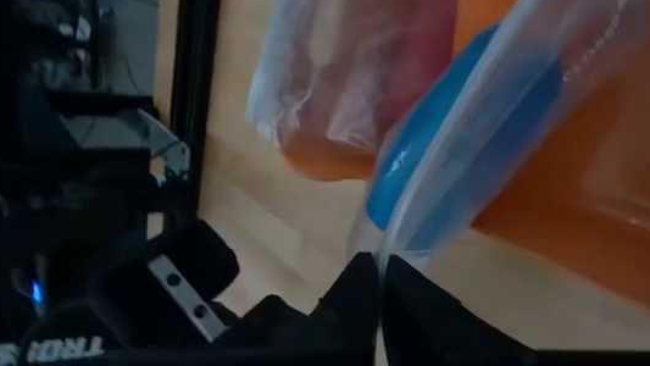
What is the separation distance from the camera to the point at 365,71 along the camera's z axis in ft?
0.697

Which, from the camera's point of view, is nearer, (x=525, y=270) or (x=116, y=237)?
(x=525, y=270)

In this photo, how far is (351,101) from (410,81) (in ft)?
0.112

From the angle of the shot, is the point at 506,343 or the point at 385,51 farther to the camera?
the point at 385,51

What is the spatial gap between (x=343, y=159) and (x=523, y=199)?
0.380 feet

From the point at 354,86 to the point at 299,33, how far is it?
3.9cm

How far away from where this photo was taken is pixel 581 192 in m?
0.220

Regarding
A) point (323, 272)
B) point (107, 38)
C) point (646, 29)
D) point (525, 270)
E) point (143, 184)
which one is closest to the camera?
point (646, 29)

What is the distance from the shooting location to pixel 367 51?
0.208 metres

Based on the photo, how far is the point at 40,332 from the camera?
10.92 inches

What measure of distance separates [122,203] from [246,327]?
1.313ft

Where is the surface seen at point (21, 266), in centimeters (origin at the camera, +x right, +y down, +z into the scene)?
(-29.5, 8.2, 39.3)

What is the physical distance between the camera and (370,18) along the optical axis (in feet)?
0.657

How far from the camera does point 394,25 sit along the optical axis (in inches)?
8.01

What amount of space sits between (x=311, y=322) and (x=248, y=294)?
0.479 m

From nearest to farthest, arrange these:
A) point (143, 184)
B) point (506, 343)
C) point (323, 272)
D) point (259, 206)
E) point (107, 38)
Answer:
point (506, 343), point (323, 272), point (259, 206), point (143, 184), point (107, 38)

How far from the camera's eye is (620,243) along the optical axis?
0.195 meters

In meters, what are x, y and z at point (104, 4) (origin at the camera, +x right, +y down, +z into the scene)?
(-1.335, -1.081, 2.484)

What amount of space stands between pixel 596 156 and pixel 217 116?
0.439 m

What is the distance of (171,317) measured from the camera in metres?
0.186

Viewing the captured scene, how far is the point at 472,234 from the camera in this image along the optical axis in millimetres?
277

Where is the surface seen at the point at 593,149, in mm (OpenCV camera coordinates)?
(151, -19, 213)
